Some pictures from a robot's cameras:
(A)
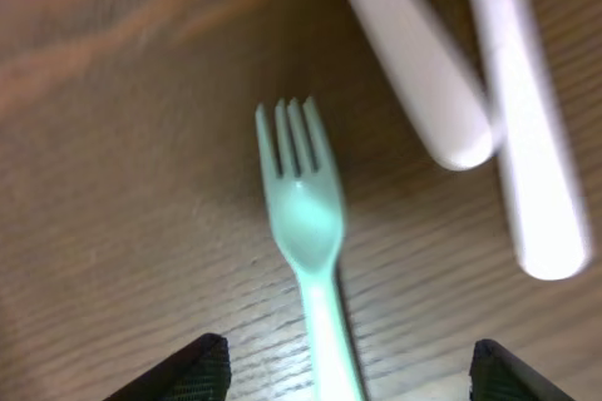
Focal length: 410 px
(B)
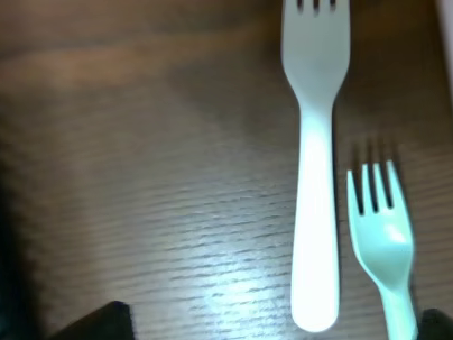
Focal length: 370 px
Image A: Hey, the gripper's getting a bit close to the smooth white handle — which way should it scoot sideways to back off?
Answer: left
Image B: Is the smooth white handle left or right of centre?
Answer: right
